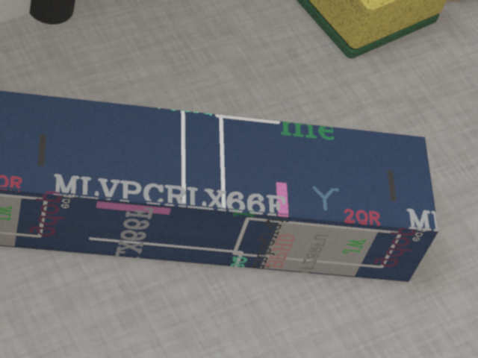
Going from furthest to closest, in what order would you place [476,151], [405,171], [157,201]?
[476,151] > [405,171] > [157,201]

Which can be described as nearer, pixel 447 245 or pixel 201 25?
pixel 447 245

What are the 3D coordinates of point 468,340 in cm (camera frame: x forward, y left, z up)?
(53.5, -9.2, -6.4)

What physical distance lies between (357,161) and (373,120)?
0.071m

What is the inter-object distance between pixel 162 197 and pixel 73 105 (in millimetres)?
52

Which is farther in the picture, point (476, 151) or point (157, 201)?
point (476, 151)

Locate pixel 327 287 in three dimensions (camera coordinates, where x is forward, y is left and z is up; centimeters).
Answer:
(53.6, -3.5, -4.3)

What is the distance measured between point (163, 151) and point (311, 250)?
7.0 cm

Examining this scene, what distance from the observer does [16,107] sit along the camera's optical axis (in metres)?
0.507

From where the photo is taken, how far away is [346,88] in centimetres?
60.2

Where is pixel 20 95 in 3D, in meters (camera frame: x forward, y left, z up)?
(0.511, 0.083, 0.032)

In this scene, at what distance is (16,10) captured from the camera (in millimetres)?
582

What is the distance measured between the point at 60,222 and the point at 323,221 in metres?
0.099

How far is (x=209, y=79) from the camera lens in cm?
58.8

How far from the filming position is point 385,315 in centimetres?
53.4

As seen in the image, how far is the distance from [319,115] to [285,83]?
0.022m

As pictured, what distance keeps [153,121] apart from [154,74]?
2.76 inches

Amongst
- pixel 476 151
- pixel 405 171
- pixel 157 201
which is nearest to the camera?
pixel 157 201

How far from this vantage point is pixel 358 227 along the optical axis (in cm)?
51.2

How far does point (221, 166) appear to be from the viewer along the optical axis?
1.677ft

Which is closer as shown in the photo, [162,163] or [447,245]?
[162,163]

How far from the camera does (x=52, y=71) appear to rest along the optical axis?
572mm

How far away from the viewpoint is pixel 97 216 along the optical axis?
50.0 cm
